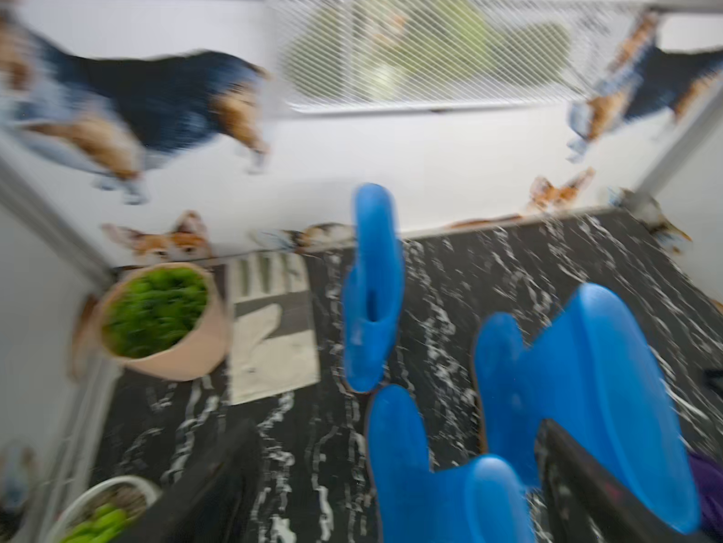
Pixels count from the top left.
How big is the sideways gap from the hand to the beige plant pot seen at 160,317, and which way in inches? No need to be exact.
Left 12 in.
How far must you still advance to be level with the beige plant pot seen at 160,317 in inches? No need to be exact.
Around 10 in.
